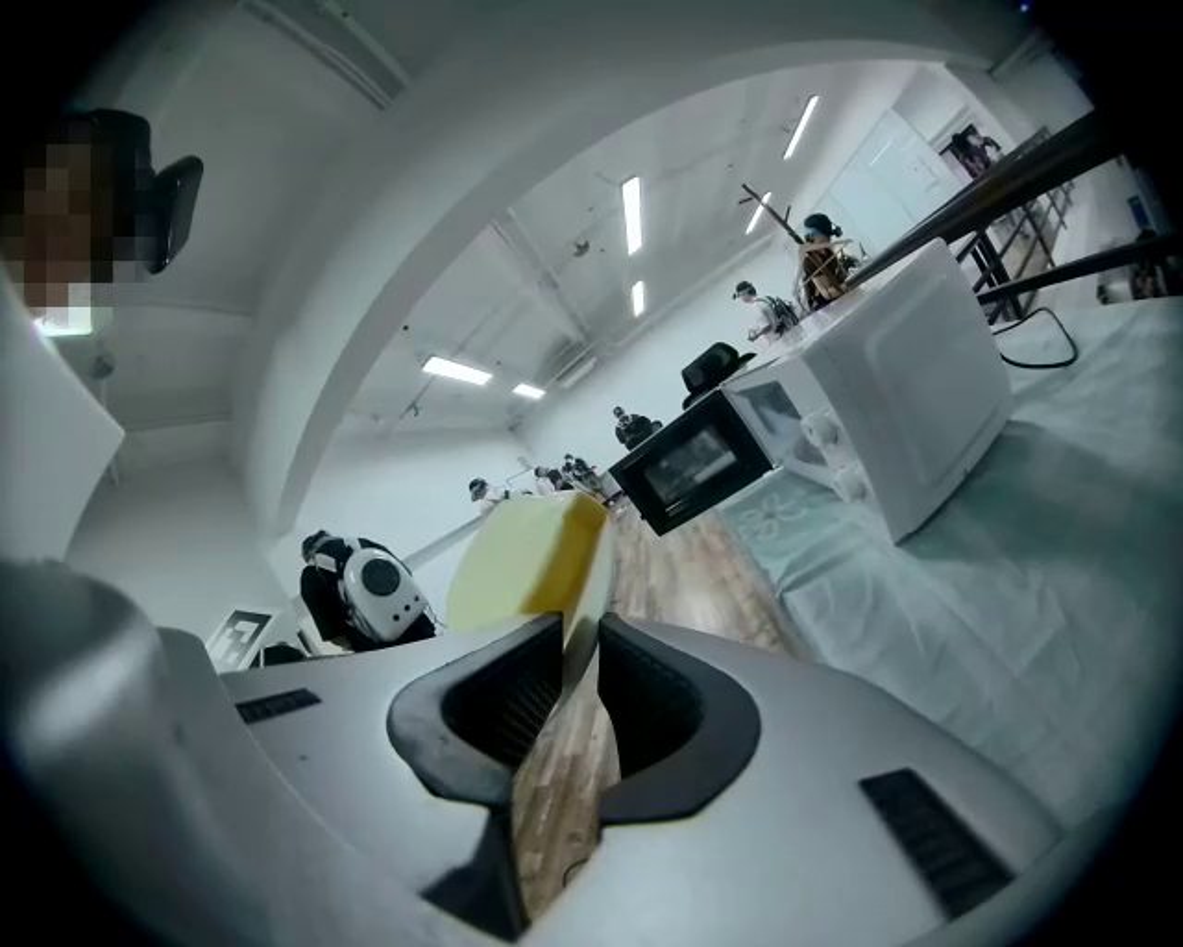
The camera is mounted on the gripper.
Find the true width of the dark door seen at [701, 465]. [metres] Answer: 0.233 m
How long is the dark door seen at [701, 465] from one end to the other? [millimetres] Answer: 342 mm
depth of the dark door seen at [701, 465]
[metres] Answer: 0.670 m
